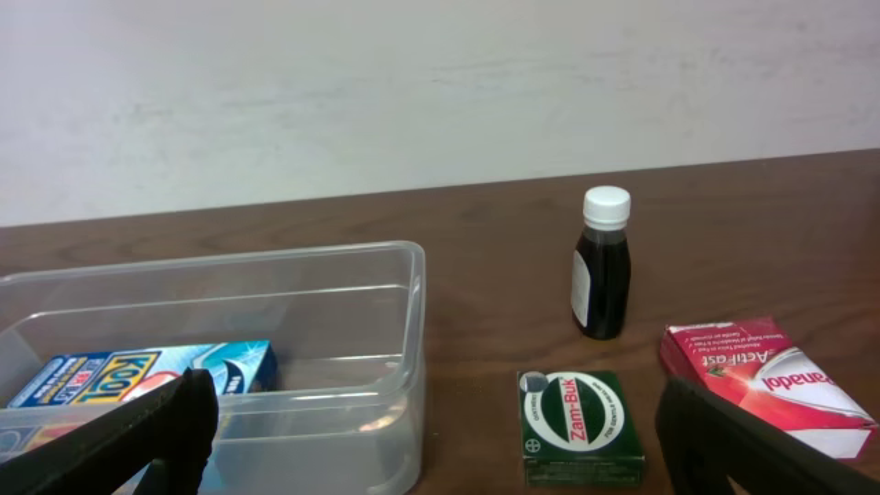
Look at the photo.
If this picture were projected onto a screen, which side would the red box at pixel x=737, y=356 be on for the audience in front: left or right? right
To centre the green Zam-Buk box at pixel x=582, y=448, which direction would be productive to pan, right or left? right
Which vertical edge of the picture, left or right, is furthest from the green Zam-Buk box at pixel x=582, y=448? left
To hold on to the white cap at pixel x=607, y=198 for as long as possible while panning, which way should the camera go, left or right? right
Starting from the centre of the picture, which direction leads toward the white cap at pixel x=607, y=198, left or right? right
